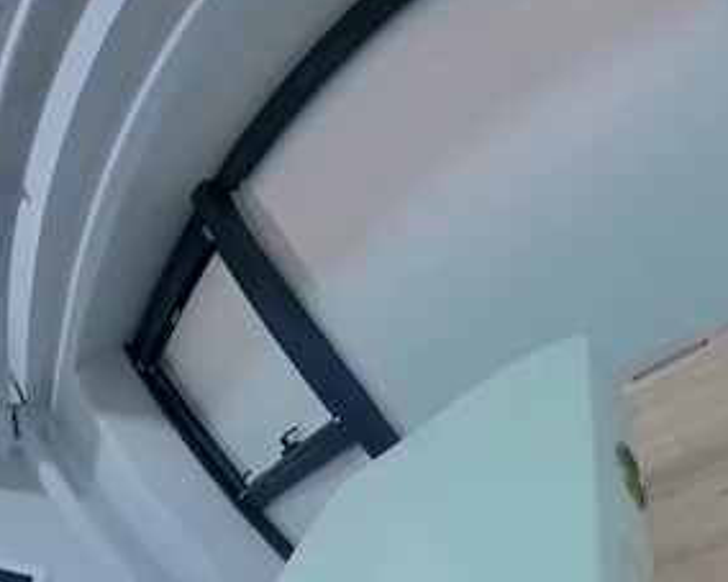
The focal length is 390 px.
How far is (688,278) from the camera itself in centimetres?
64.4

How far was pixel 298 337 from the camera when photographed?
3.802 ft

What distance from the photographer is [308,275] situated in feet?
3.96

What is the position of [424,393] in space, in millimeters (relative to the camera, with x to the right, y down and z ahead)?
(156, 278, 1057)

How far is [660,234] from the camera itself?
0.67m

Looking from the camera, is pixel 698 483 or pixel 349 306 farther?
pixel 349 306

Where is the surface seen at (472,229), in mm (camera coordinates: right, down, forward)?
(243, -150, 912)

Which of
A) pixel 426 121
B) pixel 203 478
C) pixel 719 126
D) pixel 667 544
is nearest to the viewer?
pixel 667 544

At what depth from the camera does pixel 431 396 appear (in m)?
1.04

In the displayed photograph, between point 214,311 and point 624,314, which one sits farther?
point 214,311

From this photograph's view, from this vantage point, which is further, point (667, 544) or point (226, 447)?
point (226, 447)

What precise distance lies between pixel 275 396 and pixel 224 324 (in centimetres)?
30.0

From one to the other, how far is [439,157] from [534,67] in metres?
0.29

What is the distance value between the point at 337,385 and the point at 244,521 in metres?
0.93

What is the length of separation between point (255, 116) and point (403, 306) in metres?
0.68

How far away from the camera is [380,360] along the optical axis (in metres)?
1.12

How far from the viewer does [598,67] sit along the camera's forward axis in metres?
0.71

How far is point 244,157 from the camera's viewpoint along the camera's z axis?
4.010ft

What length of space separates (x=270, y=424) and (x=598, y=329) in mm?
1168

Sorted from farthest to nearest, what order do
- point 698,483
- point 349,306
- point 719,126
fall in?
point 349,306 > point 719,126 > point 698,483

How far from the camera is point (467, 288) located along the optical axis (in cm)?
93.9

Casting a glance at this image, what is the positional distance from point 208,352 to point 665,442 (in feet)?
4.99

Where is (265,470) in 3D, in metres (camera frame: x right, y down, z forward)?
(-0.435, 0.685, 1.534)
